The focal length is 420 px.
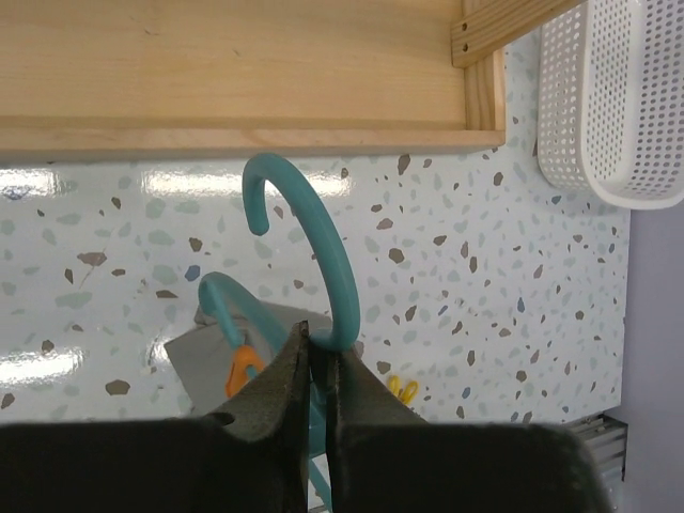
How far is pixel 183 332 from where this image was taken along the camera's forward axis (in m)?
0.38

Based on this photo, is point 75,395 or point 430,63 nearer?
point 75,395

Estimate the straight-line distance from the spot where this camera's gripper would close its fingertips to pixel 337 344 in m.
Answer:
0.03

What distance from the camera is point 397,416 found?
7.3cm

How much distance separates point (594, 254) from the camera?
2.020 ft

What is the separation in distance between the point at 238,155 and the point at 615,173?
55.0cm

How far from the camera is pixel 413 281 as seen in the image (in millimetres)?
482

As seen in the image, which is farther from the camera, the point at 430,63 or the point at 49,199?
the point at 430,63

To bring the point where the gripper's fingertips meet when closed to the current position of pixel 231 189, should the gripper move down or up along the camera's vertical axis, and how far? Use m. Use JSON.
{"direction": "up", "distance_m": 0.090}

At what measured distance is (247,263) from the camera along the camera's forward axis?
40.0cm

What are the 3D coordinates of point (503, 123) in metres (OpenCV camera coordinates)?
(0.169, -0.149, 0.452)

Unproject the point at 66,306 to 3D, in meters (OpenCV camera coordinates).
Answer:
(-0.233, 0.038, 0.340)

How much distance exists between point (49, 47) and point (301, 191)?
1.093 feet

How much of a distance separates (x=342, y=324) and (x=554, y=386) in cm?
60.0

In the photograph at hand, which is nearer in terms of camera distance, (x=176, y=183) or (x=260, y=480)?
(x=260, y=480)

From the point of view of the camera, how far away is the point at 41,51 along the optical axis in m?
0.31

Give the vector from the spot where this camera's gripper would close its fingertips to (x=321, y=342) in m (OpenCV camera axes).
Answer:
(0.000, -0.001, -0.028)

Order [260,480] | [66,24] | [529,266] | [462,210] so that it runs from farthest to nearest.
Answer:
[529,266] → [462,210] → [66,24] → [260,480]

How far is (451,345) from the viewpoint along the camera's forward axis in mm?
515

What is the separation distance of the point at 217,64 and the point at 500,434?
0.40 meters

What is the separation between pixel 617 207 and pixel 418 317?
1.266 feet

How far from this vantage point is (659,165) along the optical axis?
58.7cm

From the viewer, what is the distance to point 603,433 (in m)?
0.67

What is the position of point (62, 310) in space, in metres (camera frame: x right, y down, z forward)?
(-0.236, 0.042, 0.339)

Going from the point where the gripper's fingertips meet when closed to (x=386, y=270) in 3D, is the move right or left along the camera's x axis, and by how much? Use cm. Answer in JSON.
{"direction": "right", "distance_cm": 5.0}

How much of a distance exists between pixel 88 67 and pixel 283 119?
16.2 centimetres

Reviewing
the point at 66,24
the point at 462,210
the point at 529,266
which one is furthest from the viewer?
the point at 529,266
